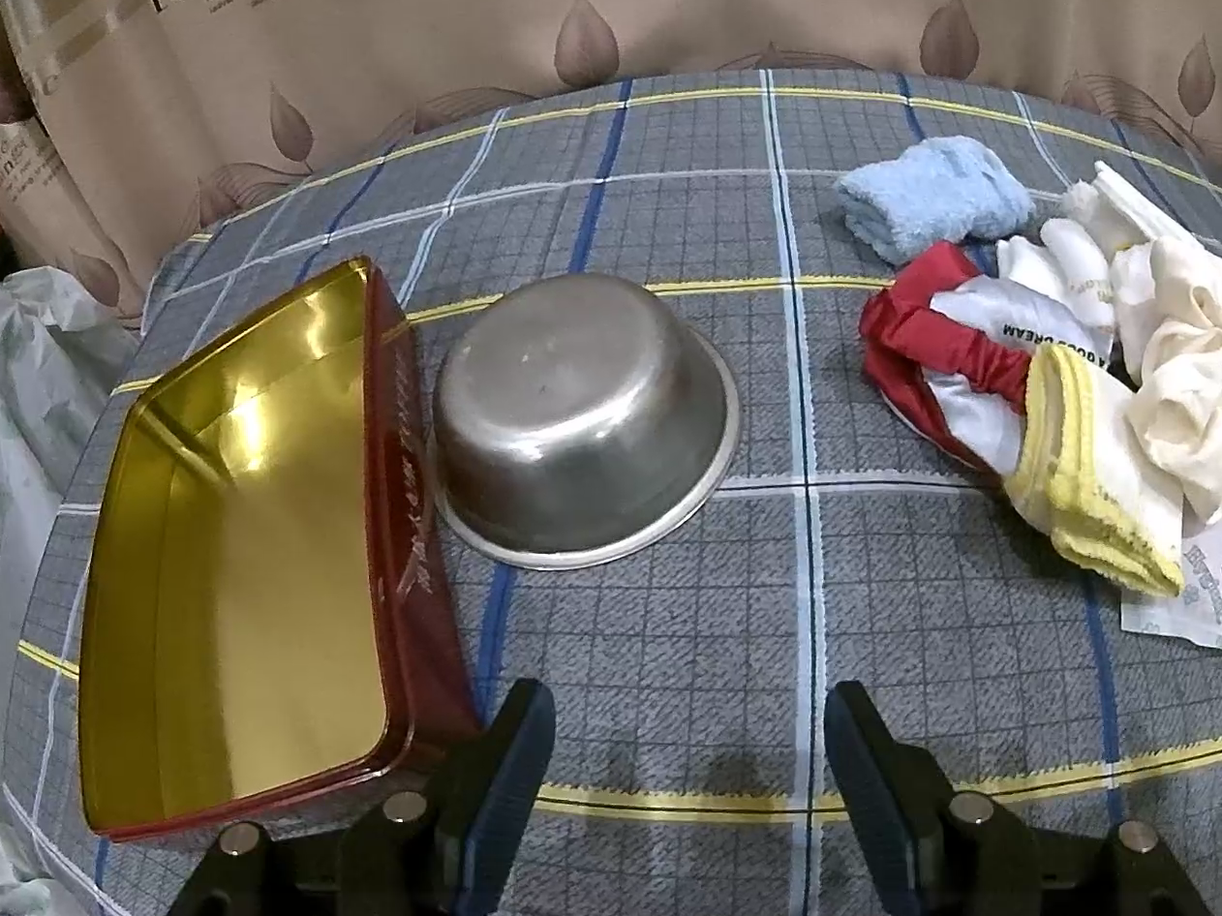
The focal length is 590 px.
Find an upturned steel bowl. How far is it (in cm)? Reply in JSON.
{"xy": [582, 425], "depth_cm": 18.0}
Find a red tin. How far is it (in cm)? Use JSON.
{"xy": [233, 561], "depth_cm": 21.8}
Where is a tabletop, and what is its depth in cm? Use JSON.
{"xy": [698, 638], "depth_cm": 18.3}
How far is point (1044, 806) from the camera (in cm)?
14.4
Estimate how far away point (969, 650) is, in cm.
17.1
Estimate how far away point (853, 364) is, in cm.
22.8
